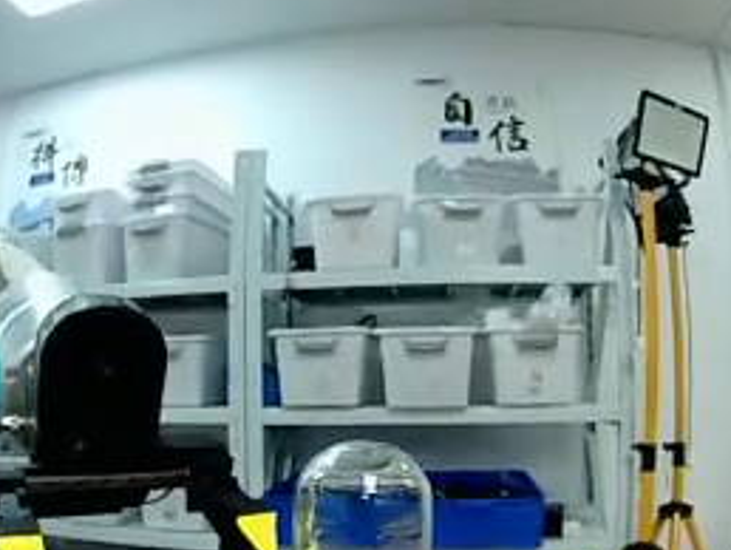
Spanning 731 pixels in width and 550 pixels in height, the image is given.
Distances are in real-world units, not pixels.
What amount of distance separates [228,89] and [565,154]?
1.51 m

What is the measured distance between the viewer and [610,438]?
2.00m

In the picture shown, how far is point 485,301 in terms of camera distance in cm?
219.2

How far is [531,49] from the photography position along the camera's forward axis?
251.3 centimetres

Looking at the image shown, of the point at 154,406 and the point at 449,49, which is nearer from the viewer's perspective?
the point at 154,406

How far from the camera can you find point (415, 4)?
96.10 inches

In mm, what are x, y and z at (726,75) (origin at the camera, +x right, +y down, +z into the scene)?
(1707, -1050, 2401)

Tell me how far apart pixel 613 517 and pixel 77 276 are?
206.5 centimetres

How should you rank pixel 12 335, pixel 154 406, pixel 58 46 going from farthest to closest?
1. pixel 58 46
2. pixel 12 335
3. pixel 154 406

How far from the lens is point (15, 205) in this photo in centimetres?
266.7

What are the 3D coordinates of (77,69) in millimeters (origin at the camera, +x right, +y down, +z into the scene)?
(-1461, -1128, 2731)

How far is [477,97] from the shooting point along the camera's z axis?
8.169 feet

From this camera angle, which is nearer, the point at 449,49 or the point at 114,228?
the point at 114,228

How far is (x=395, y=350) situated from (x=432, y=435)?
70.1 cm

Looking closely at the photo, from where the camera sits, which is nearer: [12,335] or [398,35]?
[12,335]

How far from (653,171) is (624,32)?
1.28m

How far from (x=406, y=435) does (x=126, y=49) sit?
223.2 centimetres

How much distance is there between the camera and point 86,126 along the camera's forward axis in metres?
2.71

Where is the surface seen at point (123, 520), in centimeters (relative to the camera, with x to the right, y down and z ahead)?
(-86.4, 83.2, 185.2)

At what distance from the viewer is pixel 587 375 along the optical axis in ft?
6.85

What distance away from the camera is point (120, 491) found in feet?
0.88

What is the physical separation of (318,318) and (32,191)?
5.428ft

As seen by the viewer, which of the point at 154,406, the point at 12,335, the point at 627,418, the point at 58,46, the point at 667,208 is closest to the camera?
the point at 154,406
